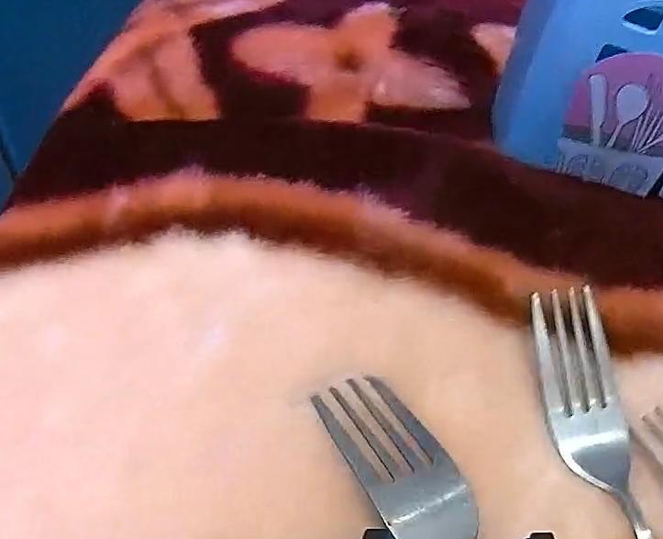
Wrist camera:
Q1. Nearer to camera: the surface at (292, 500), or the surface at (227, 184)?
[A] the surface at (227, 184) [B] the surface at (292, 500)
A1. B

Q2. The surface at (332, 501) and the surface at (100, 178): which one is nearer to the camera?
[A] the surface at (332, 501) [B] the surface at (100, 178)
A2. A

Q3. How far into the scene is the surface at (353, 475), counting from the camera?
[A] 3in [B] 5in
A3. B

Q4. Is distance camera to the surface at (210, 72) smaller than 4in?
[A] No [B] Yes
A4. A

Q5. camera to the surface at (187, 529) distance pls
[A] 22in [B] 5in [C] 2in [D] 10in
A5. B

